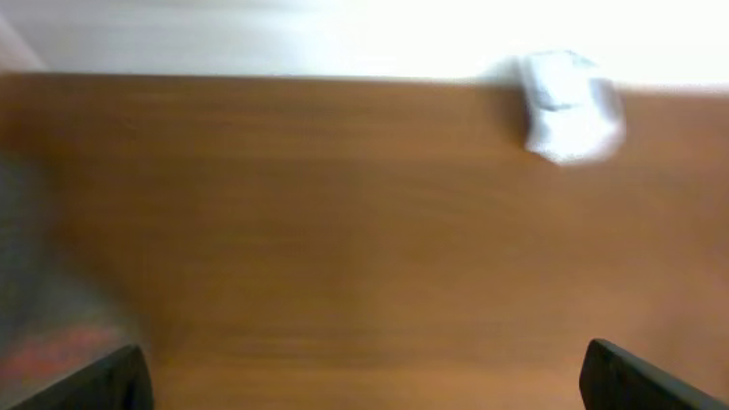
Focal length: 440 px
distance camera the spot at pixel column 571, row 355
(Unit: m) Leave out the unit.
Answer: 0.490
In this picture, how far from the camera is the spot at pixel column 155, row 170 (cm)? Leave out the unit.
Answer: 59.2
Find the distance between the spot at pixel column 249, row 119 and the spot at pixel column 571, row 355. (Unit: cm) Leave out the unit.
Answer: 51.9
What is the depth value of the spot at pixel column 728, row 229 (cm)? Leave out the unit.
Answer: 57.0
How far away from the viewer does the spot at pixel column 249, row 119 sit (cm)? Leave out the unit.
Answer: 63.5
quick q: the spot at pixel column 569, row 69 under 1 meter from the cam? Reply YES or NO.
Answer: YES
